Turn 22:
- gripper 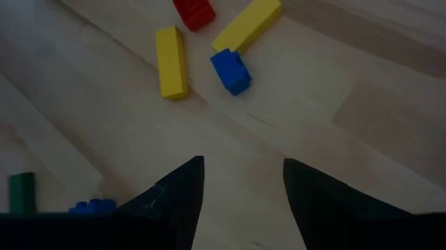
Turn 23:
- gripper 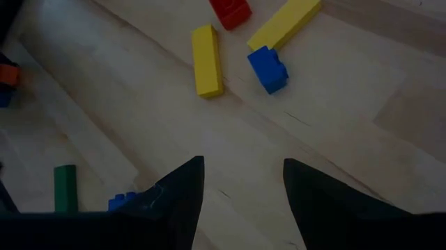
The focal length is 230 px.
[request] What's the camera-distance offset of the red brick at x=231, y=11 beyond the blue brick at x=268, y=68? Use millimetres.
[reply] 31 mm
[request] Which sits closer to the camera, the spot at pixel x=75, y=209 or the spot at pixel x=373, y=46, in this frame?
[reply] The spot at pixel x=373, y=46
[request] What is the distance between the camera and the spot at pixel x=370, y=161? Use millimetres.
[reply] 183 mm
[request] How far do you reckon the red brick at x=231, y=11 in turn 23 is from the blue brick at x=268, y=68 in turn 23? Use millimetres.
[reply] 78 mm
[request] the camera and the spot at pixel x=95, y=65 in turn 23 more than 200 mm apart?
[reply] Yes
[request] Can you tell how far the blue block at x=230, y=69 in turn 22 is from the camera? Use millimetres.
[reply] 192 mm
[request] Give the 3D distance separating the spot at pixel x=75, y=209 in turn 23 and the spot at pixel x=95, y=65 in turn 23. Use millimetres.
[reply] 201 mm
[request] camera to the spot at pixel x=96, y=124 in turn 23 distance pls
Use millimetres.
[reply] 306 mm
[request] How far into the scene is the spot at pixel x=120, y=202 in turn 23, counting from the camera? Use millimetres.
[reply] 236 mm
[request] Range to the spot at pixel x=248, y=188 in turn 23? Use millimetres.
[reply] 218 mm
